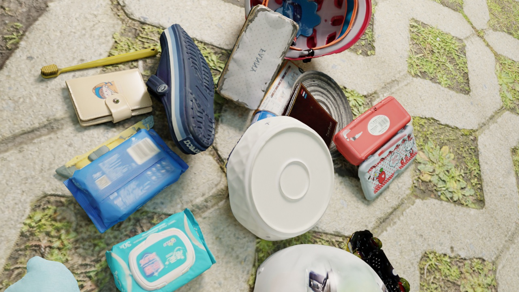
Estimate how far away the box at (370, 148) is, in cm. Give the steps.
Edges: (349, 162), (411, 116)
True size ≈ 15.7 cm
Size in pixels = √((411 − 349)² + (162 − 116)²) = 77 px
Focal length ≈ 370 px
Depth = focal length × true size ÷ size in pixels = 370 × 15.7 ÷ 77 = 75.4 cm
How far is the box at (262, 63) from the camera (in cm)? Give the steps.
Edges: (277, 12), (234, 101)
True size ≈ 17.4 cm
Size in pixels = √((277 − 234)² + (101 − 12)²) = 99 px
Depth = focal length × true size ÷ size in pixels = 370 × 17.4 ÷ 99 = 65.0 cm
